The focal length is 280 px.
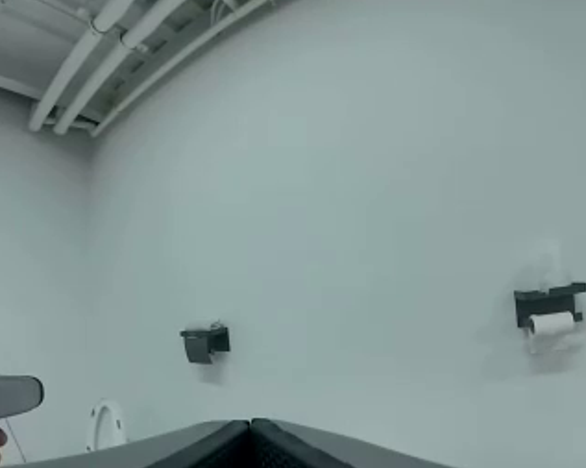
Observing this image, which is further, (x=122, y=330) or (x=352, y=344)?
(x=122, y=330)

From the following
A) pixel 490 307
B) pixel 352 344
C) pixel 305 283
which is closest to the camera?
pixel 490 307

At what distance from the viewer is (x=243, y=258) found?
3.438 ft

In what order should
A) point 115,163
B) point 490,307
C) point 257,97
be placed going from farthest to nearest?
point 115,163 > point 257,97 > point 490,307

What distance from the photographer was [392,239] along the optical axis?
2.713ft

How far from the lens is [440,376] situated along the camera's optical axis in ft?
2.28

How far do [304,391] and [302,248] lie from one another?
0.49m

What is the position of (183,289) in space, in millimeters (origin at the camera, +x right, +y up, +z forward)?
(-483, -239, 1159)

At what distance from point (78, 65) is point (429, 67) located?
1628 millimetres

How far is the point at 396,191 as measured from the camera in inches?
33.23

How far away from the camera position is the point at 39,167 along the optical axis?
144.7 centimetres

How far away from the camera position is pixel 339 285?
873mm

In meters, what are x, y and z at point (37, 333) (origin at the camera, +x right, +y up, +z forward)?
(-1.499, -0.540, 1.167)

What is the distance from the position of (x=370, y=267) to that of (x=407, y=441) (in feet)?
1.79

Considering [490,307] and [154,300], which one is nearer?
[490,307]

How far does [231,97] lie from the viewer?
1209 millimetres

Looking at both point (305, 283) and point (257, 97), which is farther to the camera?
point (257, 97)

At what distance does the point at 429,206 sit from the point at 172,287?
1078mm

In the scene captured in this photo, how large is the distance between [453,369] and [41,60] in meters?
2.72

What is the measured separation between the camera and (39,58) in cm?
131.3

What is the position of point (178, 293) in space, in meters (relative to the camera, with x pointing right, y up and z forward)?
(-0.517, -0.260, 1.171)

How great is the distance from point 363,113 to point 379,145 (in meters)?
0.13

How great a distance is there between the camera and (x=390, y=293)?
801 millimetres
